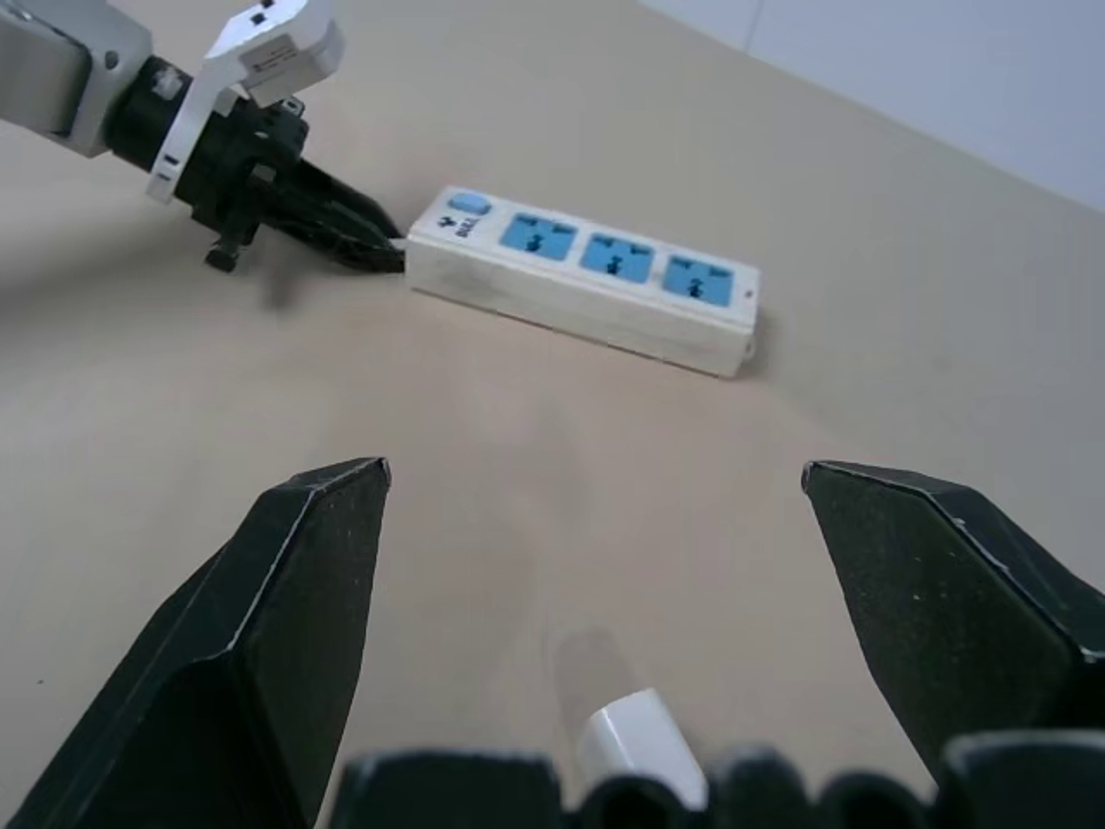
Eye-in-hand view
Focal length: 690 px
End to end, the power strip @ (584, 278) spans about 177 millimetres.
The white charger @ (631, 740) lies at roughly 186 millimetres from the camera.
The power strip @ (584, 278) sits 334 millimetres from the camera.
